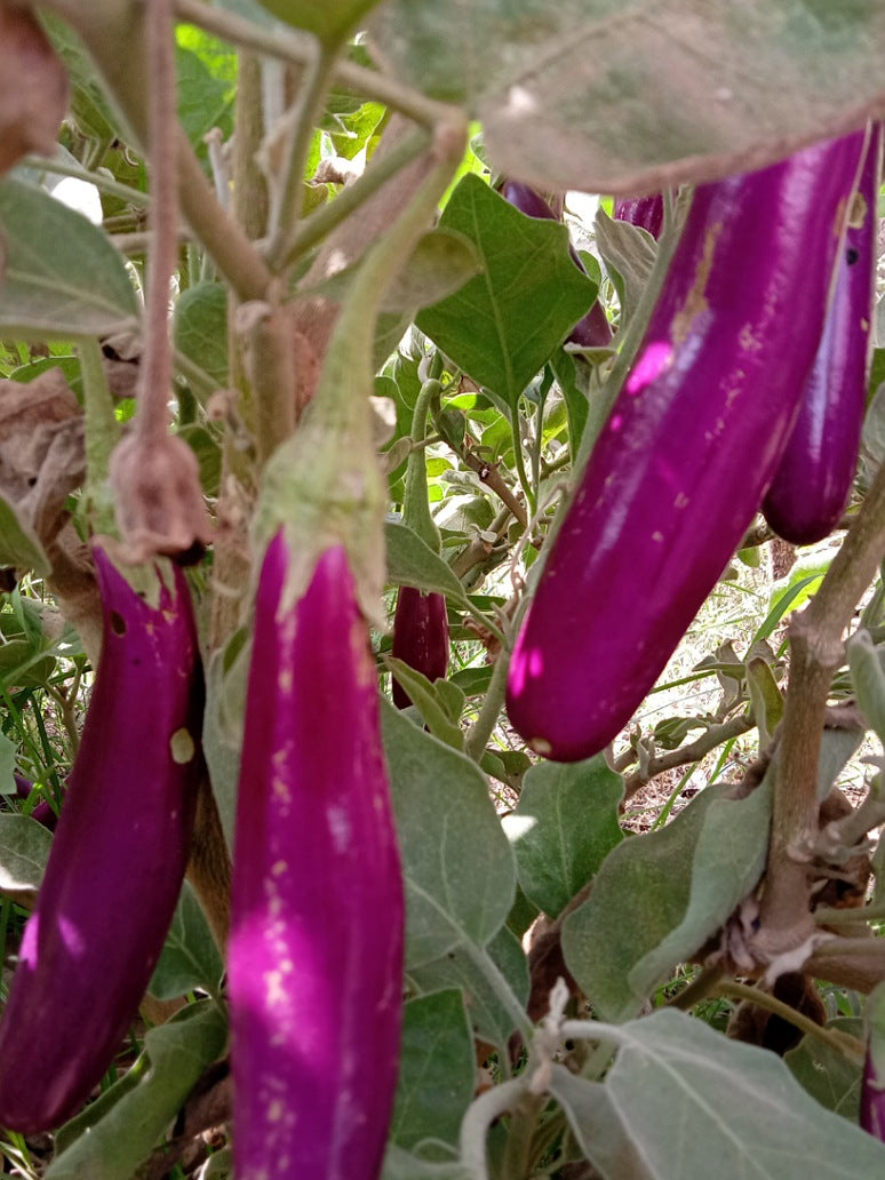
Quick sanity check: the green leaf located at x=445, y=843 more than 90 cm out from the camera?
No.
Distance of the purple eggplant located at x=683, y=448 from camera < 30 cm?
No.
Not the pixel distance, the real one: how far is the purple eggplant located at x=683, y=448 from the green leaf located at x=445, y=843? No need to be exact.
Best guess: 16 cm.
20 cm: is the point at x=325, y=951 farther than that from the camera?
Yes.
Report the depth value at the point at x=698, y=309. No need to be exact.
Close to 39 cm.
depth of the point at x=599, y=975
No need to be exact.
53 cm.
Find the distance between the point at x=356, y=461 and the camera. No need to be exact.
Close to 34 cm.
